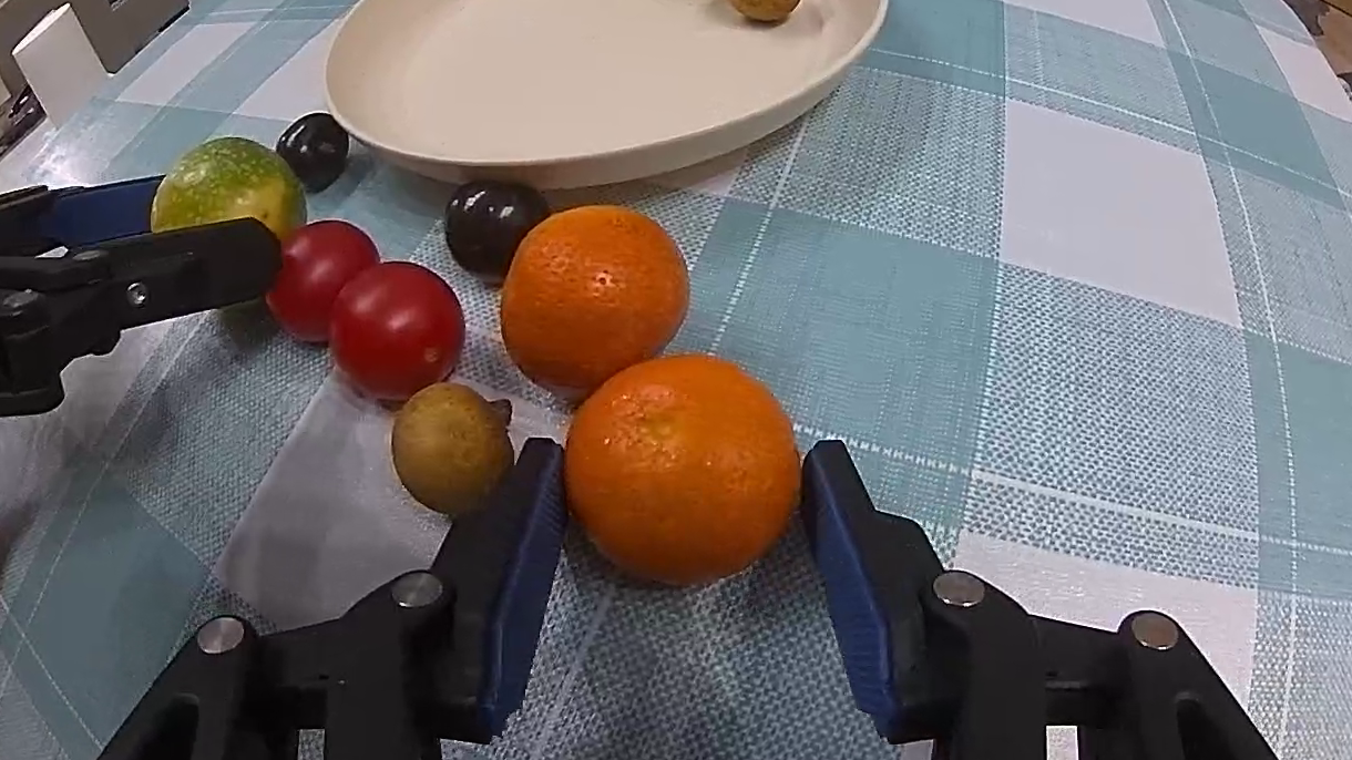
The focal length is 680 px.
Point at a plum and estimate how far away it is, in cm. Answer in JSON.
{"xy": [495, 229], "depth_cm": 15.6}
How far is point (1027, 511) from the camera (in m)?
0.120
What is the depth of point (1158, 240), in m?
0.159
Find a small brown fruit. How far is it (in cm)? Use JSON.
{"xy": [453, 448], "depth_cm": 11.7}
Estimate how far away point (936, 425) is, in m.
0.135
